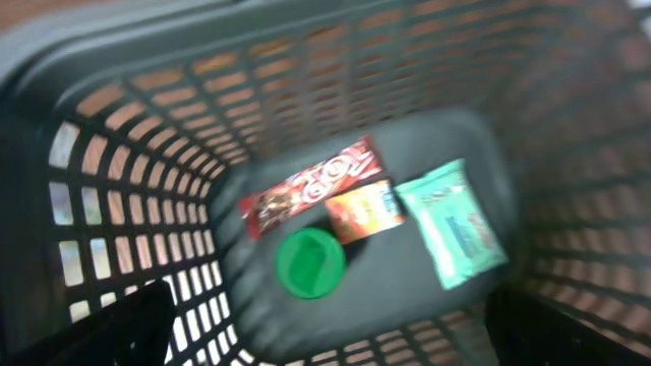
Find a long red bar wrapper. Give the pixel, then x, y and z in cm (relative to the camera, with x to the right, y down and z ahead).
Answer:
(309, 187), at (-2.1, 0.4, 38.1)

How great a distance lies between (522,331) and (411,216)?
31.7 cm

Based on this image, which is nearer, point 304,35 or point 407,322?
point 304,35

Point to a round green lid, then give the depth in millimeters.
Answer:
[309,261], 304 millimeters

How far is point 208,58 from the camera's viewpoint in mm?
198

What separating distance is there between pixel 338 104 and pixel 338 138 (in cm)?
8.8

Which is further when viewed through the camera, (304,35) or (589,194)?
(589,194)

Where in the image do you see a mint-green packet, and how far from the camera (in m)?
(454, 224), 0.368 m

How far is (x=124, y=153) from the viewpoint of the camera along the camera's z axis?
0.24 meters

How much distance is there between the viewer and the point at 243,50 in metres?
0.20

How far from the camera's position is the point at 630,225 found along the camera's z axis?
257mm

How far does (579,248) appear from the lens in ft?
1.02

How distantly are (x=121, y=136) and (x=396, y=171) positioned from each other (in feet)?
0.93

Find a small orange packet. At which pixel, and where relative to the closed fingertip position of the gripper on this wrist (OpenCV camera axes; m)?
(363, 211), offset (0.041, -0.003, 0.271)

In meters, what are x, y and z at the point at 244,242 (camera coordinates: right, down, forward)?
(-0.098, 0.069, 0.389)

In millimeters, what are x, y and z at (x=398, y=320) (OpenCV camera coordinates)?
(79, 154, 370)

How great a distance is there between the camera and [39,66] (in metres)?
0.17

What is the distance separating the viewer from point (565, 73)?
269 mm

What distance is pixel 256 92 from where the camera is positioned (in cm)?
24.9

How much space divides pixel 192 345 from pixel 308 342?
5.35 inches

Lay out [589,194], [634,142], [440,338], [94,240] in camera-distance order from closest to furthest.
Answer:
1. [94,240]
2. [634,142]
3. [589,194]
4. [440,338]
